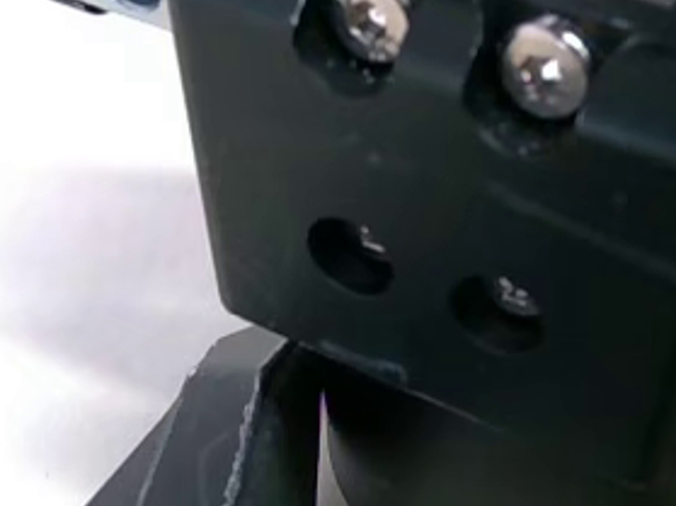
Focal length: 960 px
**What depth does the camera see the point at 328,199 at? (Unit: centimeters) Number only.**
6.2

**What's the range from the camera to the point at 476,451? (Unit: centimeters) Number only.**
7.2

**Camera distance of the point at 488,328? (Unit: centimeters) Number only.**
6.1

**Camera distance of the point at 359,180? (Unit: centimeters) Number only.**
6.0

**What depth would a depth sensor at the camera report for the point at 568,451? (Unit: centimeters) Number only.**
6.2

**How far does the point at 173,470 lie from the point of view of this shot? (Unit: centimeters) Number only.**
6.8

